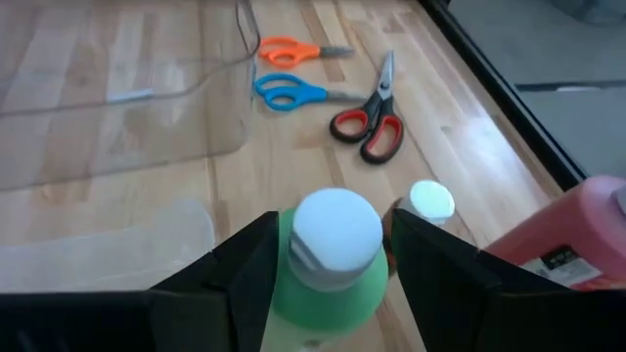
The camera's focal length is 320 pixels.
### In a horizontally mirrored copy of this shot, the red bottle at (565, 244) sits on which side of the red scissors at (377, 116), right or left? Return JSON.
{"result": "left"}

### Suppose a toss meant for the red scissors hit the red bottle at (565, 244) instead. Did it go wide to the right or left of the target, as seen by the camera? Return JSON.
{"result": "right"}

### If the red bottle at (565, 244) and the red scissors were lined up directly in front of the lens without changing how far each is from it, which would stay fully visible, the red scissors or the red bottle at (565, 244)? Return JSON.
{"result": "the red bottle"}

### Suppose the green bottle at (331, 278) were placed in the red scissors's spot. Would it appear smaller in the camera image than it does now? Return JSON.
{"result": "yes"}

